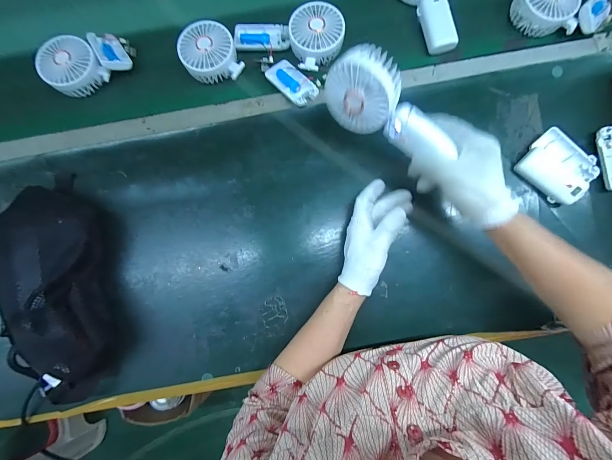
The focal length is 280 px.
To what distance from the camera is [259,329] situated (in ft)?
1.35

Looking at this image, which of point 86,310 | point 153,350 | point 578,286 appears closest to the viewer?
point 578,286

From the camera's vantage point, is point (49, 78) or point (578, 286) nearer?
point (578, 286)

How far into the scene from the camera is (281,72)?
0.45 meters

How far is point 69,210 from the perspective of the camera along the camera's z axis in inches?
15.39

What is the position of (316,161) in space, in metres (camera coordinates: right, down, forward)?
(0.017, -0.108, 0.436)

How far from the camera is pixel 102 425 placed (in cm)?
98.4

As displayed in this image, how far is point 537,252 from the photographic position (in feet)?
1.04

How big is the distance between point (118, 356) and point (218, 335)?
14.1cm

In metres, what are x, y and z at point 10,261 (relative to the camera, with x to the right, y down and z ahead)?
(-0.381, 0.041, 0.348)

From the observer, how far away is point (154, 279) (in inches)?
16.54

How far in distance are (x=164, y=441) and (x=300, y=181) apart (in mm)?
1425

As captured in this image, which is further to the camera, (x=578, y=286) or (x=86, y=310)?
(x=86, y=310)

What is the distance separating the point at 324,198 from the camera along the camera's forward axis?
0.43 metres

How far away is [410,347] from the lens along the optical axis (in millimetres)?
336

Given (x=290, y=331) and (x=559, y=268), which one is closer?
(x=559, y=268)

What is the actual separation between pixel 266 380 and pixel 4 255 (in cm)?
37.5

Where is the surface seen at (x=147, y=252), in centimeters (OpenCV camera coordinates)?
(-24.5, 3.5, 42.0)

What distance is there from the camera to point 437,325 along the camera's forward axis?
417 millimetres

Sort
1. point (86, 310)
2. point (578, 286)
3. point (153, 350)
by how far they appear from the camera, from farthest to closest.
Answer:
point (153, 350), point (86, 310), point (578, 286)

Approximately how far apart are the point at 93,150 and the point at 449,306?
0.60 meters

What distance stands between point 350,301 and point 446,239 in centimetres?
18.6

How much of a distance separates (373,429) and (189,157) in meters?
0.42
